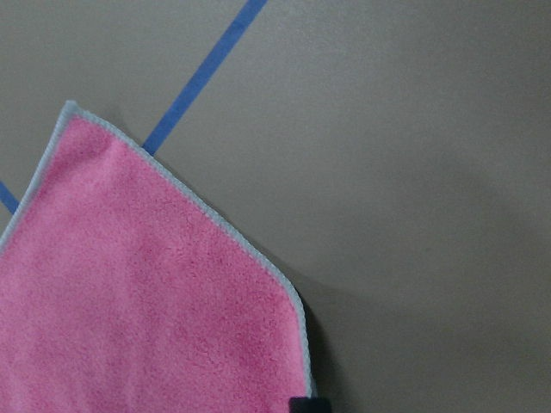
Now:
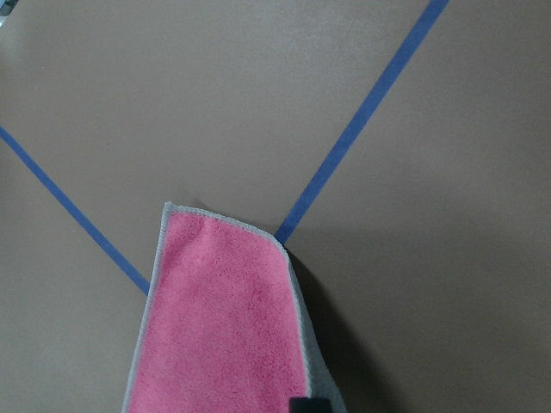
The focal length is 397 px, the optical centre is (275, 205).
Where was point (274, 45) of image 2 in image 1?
out of view
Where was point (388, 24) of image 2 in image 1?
out of view
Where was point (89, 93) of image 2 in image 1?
out of view
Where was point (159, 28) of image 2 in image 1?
out of view
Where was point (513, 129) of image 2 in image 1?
[444, 28]
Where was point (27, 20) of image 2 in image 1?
out of view
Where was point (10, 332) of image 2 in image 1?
out of view
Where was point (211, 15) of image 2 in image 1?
out of view
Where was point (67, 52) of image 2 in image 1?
out of view
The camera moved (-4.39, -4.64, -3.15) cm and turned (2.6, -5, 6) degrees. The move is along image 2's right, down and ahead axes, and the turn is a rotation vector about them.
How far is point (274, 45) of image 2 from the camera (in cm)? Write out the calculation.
Same point in image 1: out of view, so can't triangulate
Estimated depth: about 30.1 cm
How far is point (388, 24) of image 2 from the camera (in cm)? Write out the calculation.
Same point in image 1: out of view, so can't triangulate
Estimated depth: about 26.5 cm
